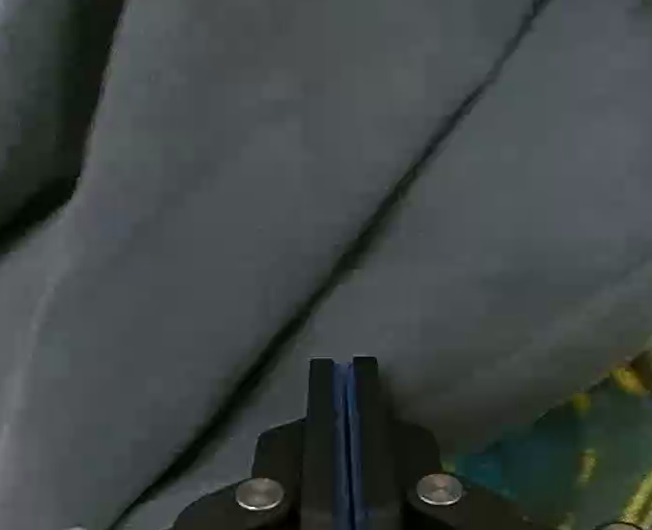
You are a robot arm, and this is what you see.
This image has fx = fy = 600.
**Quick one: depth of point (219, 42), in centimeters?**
13.1 centimeters

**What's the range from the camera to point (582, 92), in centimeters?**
11.7 centimeters

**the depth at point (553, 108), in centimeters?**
11.9 centimeters

